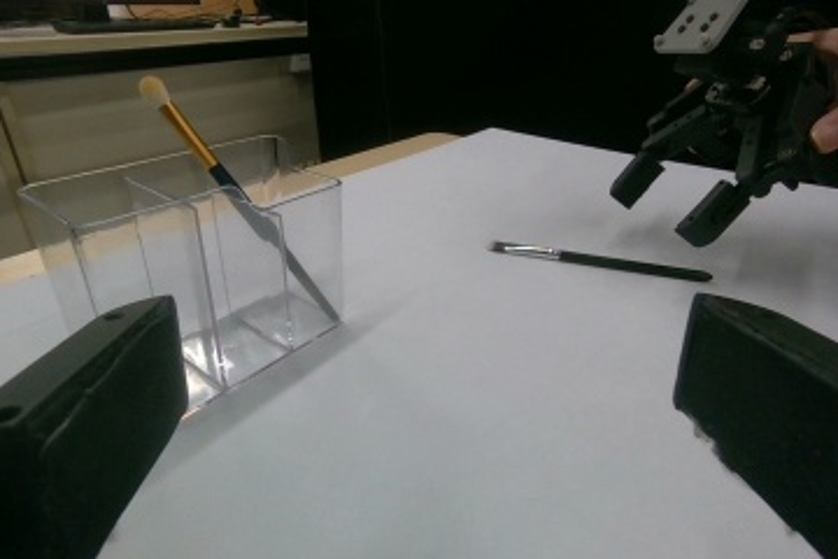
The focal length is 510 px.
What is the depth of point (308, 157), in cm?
205.2
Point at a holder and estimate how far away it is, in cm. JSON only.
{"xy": [145, 234], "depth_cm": 18.4}
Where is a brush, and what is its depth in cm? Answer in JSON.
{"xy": [154, 94], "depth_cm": 23.3}
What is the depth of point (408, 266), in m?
0.361
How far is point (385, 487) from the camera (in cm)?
19.9
